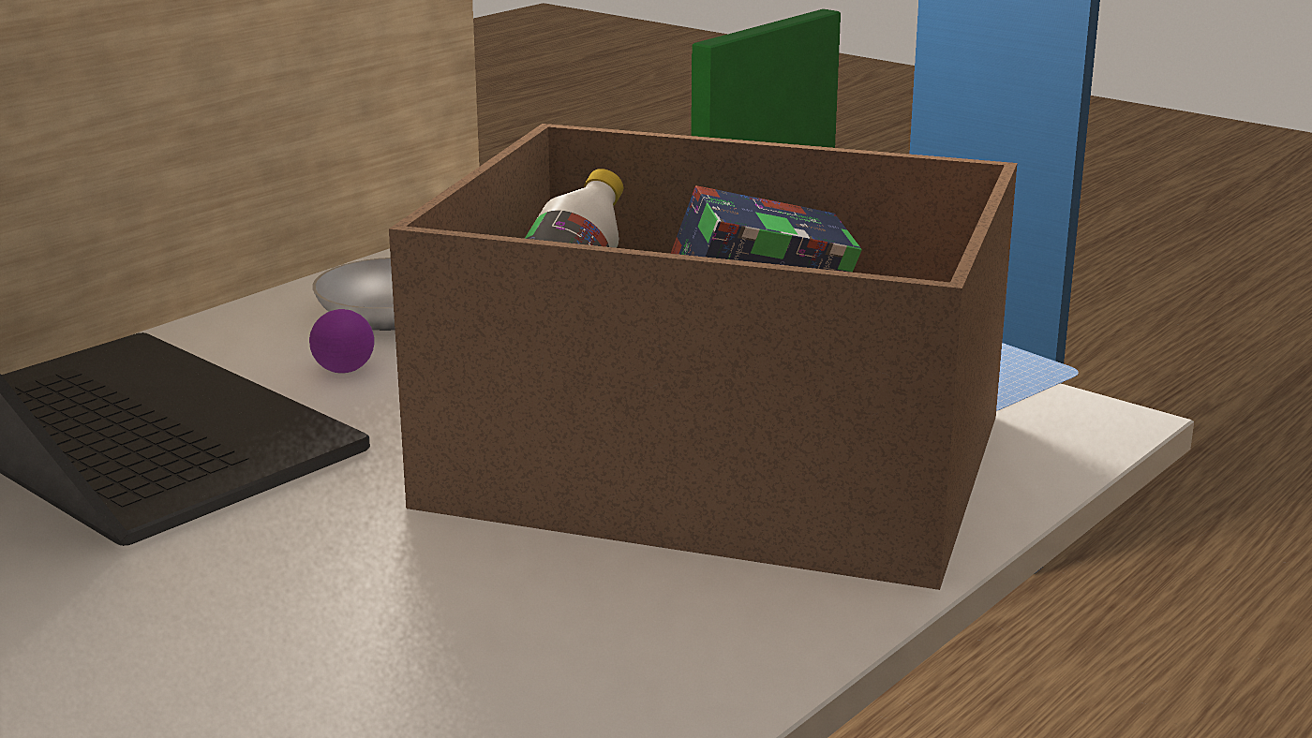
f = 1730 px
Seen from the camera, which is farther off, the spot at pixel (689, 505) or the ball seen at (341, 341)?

The ball seen at (341, 341)

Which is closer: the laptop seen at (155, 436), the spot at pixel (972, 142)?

The laptop seen at (155, 436)

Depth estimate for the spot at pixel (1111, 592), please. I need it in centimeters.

294 cm

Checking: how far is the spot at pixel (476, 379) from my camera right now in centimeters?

124 cm

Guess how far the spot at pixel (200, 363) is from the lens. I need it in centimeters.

153 cm

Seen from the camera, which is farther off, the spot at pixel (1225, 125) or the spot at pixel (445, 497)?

The spot at pixel (1225, 125)

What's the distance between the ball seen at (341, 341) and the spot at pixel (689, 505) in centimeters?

43 cm

